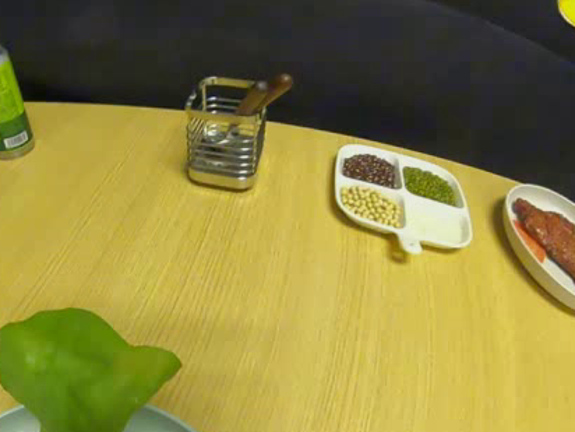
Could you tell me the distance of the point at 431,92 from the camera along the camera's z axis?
24.92 inches

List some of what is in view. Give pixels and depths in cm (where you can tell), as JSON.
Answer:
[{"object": "wire utensil holder", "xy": [225, 137]}, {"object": "leafy greens", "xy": [83, 379]}, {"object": "wooden counter", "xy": [362, 372], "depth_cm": 34.6}]

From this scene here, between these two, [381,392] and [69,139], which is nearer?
[381,392]

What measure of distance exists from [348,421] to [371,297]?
0.456 feet

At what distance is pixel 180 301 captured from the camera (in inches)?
14.59

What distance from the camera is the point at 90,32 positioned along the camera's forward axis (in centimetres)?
59.3

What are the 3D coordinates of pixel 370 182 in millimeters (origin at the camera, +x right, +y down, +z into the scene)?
(101, -46, 537)

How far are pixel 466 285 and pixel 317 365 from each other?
207mm

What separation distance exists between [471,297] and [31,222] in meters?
0.47

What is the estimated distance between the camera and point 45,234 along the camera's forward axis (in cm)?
41.1

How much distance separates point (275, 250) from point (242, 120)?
14.4 cm

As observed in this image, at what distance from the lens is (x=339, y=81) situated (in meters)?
0.64

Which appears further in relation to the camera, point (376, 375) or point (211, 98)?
point (211, 98)

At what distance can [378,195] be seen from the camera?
20.12 inches

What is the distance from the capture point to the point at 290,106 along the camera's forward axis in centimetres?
66.9

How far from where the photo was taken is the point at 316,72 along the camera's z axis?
2.066 ft

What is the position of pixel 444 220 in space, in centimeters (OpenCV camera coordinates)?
(18.2, -0.2, 50.1)

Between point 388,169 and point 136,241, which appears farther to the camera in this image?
point 388,169
